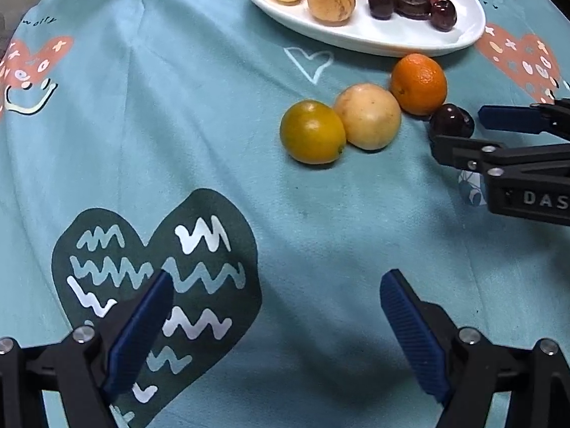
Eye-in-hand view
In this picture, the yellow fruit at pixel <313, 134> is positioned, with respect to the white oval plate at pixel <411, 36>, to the left.
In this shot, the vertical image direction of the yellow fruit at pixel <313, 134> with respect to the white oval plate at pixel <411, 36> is down.
